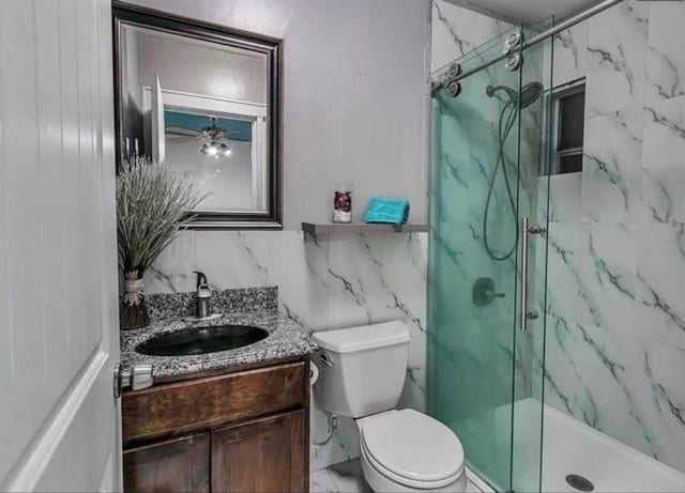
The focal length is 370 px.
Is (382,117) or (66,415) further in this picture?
(382,117)

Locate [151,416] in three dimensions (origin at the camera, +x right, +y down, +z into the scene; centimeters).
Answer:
(-54, 48, 106)

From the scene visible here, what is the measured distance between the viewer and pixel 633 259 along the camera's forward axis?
1867 millimetres

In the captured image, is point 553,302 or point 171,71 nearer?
point 171,71

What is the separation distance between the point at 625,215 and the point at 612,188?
0.15 meters

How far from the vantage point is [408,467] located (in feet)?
4.21

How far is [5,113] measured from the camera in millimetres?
319

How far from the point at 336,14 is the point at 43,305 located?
1.76m

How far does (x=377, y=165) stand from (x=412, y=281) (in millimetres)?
630

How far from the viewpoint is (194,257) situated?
59.4 inches

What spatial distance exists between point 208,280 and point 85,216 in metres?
0.99

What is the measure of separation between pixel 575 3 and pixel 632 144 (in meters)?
0.84

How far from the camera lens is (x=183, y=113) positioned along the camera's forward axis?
4.87ft

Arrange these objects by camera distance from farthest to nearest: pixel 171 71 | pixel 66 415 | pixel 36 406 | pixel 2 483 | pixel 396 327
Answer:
pixel 396 327 > pixel 171 71 > pixel 66 415 > pixel 36 406 > pixel 2 483

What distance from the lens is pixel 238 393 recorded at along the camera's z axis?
1.15m

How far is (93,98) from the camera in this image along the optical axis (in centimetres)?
62

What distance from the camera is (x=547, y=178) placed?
2.02m

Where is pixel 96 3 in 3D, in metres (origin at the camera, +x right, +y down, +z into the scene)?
(-0.44, -0.43, 0.67)

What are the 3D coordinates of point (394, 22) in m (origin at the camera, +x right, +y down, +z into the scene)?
(0.26, -1.11, 1.86)

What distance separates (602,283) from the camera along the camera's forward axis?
2006 mm

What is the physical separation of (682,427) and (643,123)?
1.41 m

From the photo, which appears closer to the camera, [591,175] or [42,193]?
[42,193]

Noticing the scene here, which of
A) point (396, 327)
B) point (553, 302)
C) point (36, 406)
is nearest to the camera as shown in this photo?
point (36, 406)
